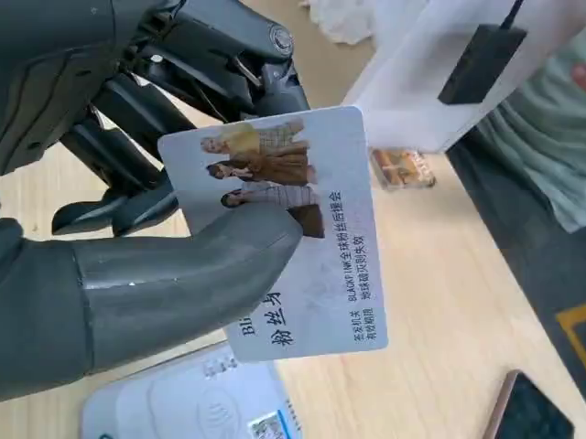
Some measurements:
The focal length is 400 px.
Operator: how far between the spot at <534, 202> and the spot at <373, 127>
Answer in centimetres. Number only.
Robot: 39.3
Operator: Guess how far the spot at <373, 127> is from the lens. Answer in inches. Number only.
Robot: 17.5
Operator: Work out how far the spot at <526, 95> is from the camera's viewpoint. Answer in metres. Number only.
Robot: 0.643
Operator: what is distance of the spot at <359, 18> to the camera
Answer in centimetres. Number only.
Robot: 61.0
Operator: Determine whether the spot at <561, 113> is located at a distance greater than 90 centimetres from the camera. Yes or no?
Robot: No
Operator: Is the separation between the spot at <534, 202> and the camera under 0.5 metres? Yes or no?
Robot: No
